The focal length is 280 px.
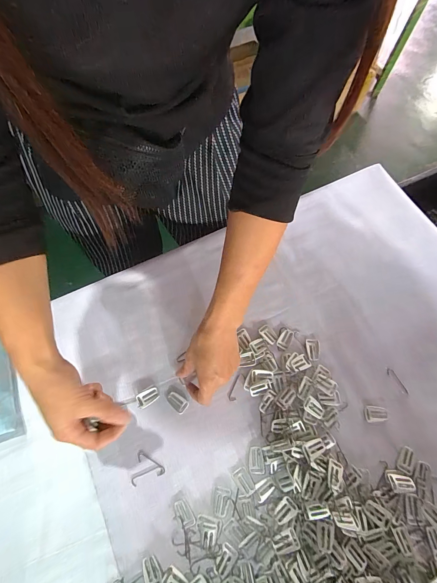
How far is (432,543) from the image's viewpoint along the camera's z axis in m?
0.356

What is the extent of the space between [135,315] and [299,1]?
39.7 centimetres

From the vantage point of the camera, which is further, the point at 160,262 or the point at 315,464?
the point at 160,262

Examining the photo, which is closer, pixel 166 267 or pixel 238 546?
pixel 238 546

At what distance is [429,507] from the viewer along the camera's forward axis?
0.370 m

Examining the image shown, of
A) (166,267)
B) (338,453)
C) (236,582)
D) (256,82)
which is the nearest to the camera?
(256,82)

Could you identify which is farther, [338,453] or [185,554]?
[338,453]

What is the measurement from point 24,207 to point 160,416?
12.15 inches

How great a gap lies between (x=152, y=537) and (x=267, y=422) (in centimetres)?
20.0

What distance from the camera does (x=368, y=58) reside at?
18.0 cm

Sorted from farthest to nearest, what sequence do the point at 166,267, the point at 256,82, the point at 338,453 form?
the point at 166,267 > the point at 338,453 > the point at 256,82

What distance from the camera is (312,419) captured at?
399 millimetres

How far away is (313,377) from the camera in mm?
420

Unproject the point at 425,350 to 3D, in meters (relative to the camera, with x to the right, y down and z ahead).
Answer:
(0.325, 0.092, 0.447)

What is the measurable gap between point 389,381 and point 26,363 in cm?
47.4

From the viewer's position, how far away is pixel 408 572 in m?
0.344

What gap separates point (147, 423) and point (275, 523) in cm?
20.6

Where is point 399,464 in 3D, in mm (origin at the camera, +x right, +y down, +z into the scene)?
(246, 234, 386)

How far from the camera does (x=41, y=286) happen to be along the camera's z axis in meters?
0.308

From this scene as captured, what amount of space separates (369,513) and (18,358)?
1.490 ft

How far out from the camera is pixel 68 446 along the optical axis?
0.389 metres

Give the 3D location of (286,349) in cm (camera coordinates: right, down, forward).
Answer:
(10.4, 8.9, 43.8)

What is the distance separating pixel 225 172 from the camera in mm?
479
